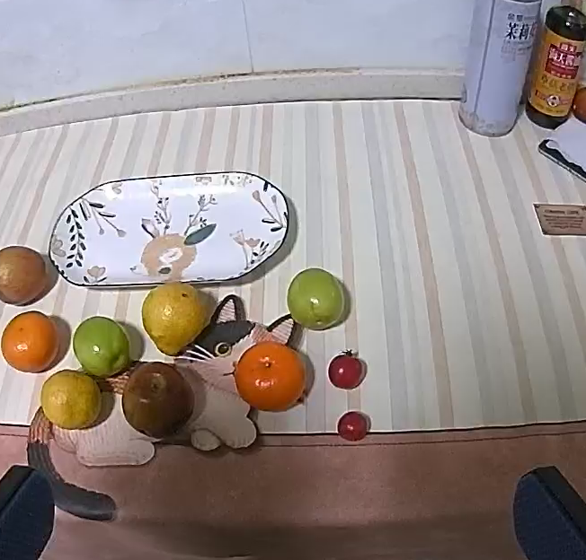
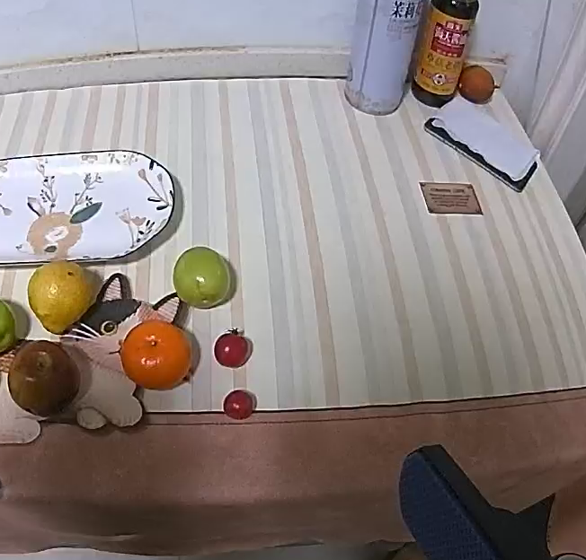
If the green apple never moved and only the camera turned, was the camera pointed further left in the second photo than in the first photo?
no
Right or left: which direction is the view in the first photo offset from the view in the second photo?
left
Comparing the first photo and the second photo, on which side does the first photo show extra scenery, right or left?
left
